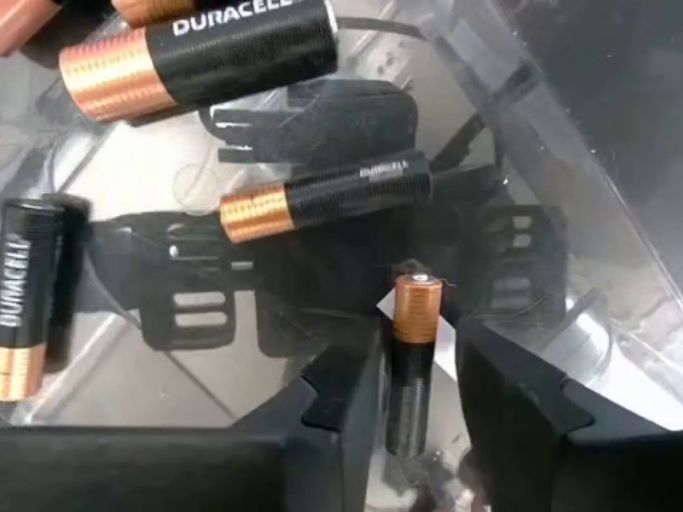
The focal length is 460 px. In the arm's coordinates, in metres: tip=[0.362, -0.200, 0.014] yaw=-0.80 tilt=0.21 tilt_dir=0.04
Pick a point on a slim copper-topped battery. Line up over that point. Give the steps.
Slim copper-topped battery: at (411, 357)
Spot straight below the gripper: (415, 339)
Gap right in the picture ~ -0.003 m
Gap up in the picture ~ 0.000 m
Picture right, in the arm's axes = (cos(yaw), sin(yaw)) = (cos(-0.80), sin(-0.80)) = (0.697, -0.717)
Picture up, in the arm's axes = (-sin(yaw), cos(yaw)) = (0.717, 0.697)
Move = gap right * picture right + gap up * picture up = -0.003 * (0.697, -0.717) + 0.000 * (0.717, 0.697) = (-0.002, 0.002) m
Target = tip + move = (0.362, -0.200) + (-0.002, 0.002) = (0.360, -0.198) m
Length of the move = sqrt((-0.002)**2 + 0.002**2) = 0.003 m
Lined up before moving (within 0.02 m)? 0.003 < 0.02, so yes
